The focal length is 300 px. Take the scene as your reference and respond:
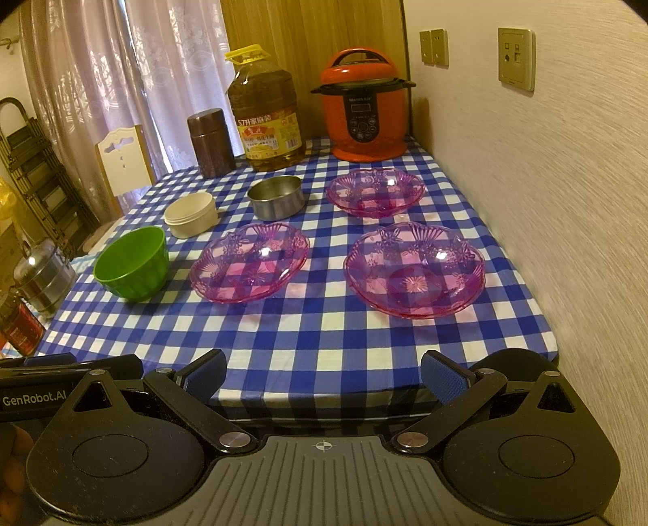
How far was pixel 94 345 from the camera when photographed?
15.26 inches

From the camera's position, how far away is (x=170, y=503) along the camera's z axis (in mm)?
36

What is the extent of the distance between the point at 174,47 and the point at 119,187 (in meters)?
0.92

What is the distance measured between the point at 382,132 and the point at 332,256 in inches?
15.32

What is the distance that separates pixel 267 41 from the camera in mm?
657

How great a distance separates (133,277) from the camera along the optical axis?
0.40m

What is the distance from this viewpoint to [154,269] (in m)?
0.43

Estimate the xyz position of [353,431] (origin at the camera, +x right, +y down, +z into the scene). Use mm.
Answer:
(36, 181, 328)

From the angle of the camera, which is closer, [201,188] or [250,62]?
[250,62]

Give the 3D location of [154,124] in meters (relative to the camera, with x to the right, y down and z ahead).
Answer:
(-1.065, -0.979, 1.512)

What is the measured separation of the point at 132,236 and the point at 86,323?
18.9 centimetres

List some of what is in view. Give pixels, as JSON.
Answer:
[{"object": "cream round tub", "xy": [191, 213]}, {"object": "small steel bowl", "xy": [276, 197]}]

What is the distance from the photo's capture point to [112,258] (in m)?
0.46

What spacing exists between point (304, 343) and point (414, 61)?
31.65 inches

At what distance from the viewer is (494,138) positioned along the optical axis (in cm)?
38.5

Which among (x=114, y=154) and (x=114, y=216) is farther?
(x=114, y=216)

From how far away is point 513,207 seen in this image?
0.38 m

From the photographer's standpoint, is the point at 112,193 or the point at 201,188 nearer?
the point at 201,188
